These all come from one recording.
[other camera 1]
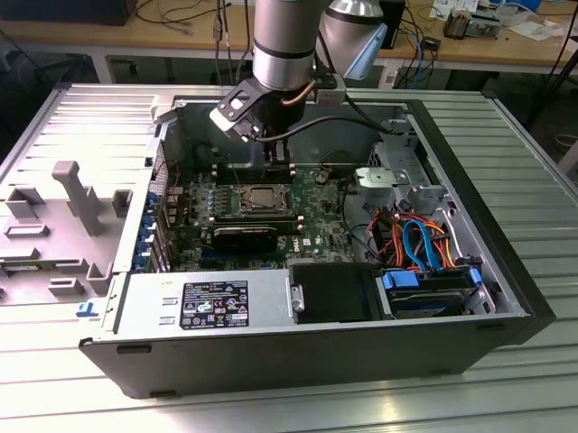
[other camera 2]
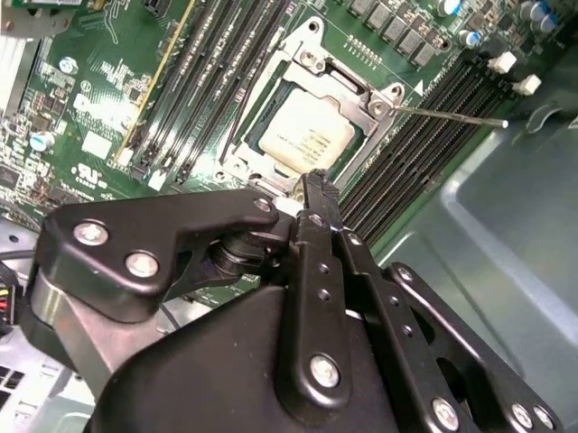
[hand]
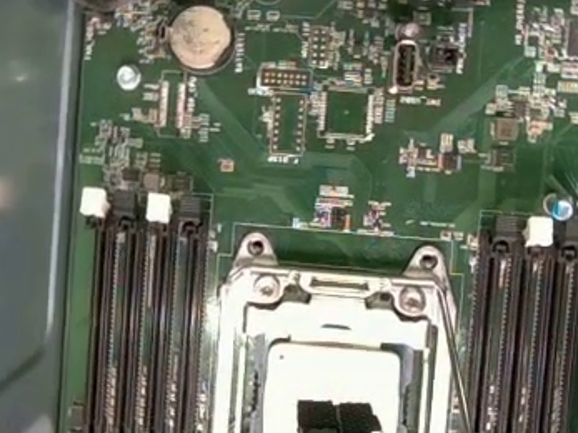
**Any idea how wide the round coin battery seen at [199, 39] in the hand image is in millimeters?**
20

